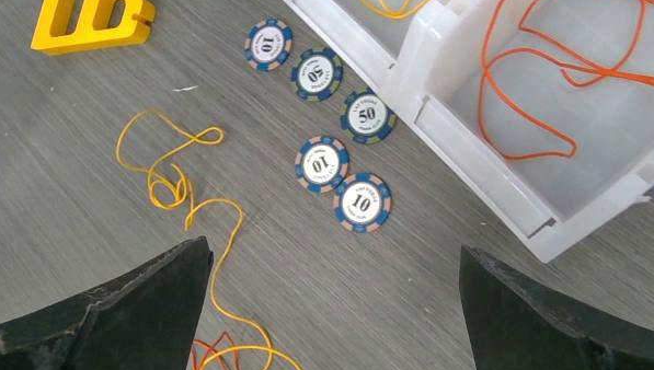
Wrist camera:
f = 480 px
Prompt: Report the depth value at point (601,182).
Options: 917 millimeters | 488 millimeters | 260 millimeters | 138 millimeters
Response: 260 millimeters

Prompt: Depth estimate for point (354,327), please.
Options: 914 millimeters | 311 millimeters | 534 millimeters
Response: 311 millimeters

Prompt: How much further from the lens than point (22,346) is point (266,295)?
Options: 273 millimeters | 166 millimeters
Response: 273 millimeters

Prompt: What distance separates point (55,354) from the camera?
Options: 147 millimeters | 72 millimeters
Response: 72 millimeters

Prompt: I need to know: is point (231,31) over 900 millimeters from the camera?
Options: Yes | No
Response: No

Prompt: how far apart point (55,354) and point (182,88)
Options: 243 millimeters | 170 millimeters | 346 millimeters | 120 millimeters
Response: 346 millimeters

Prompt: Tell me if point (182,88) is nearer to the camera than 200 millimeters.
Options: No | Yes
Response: No

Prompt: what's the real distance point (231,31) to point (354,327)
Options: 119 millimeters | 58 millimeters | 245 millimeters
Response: 245 millimeters

